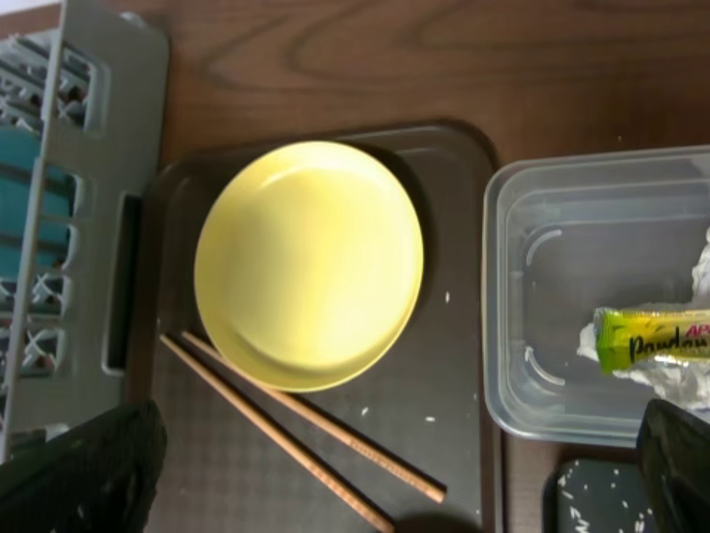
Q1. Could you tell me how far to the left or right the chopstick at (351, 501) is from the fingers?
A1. Roughly 3 cm left.

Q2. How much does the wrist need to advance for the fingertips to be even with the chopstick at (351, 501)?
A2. 16 cm more.

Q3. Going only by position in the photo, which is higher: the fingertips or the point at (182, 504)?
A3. In the photo, the fingertips appear higher than the point at (182, 504).

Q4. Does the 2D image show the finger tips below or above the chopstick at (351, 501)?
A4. The finger tips appear above the chopstick at (351, 501) in the 2D image.

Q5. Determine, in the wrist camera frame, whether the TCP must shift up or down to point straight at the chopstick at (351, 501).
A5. Needs to go down.

